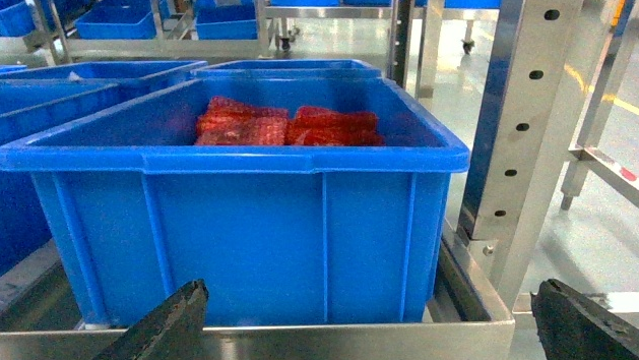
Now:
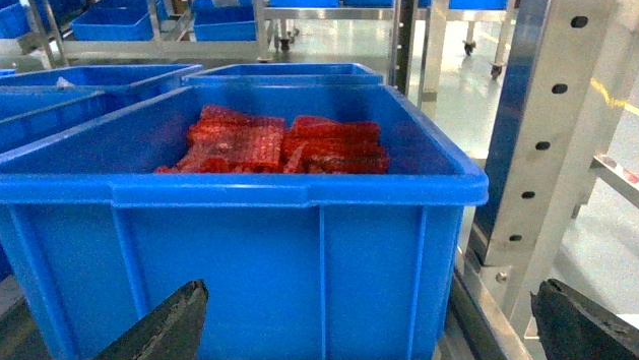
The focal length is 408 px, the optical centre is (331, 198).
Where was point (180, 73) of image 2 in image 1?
[186, 68]
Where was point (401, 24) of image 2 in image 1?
[399, 22]
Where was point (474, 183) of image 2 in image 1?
[457, 153]
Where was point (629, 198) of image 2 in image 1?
[621, 192]
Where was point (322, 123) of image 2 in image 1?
[323, 113]
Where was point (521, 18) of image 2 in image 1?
[502, 13]
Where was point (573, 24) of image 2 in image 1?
[546, 17]
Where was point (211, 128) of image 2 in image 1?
[219, 118]
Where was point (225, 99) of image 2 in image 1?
[231, 91]
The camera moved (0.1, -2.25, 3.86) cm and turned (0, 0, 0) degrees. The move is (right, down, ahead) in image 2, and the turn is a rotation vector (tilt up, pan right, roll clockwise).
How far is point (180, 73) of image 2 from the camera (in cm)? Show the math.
Match in image 1: (186, 68)
Lens distortion: small
Without the rotation = (186, 68) rotated by (0, 0, 0) degrees = (186, 68)
Parallax in x = 186 − 180 = 6 px, too small to triangulate
Estimated depth ≈ 94.2 cm
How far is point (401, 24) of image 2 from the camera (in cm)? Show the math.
Match in image 1: (399, 22)
Lens distortion: small
Without the rotation = (399, 22) rotated by (0, 0, 0) degrees = (399, 22)
Parallax in x = 399 − 401 = -2 px, too small to triangulate
Estimated depth ≈ 89.8 cm
